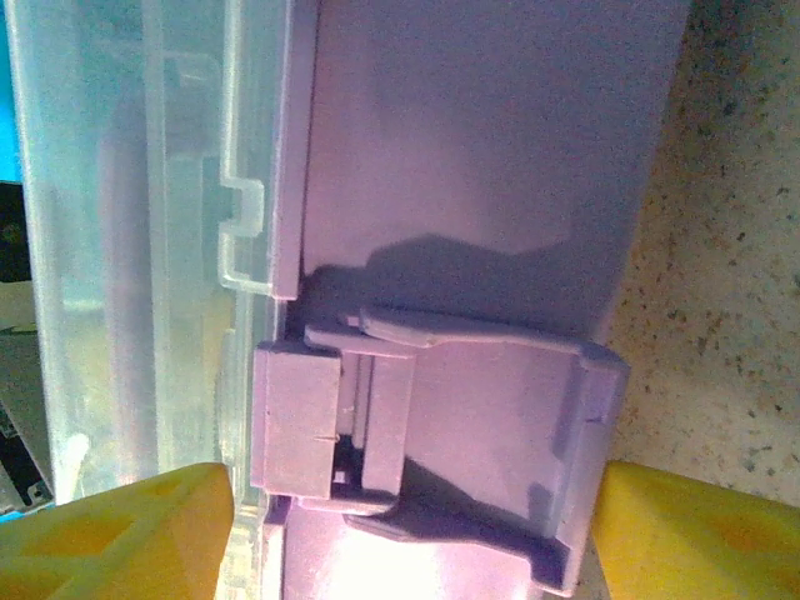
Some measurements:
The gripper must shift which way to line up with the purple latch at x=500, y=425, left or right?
right
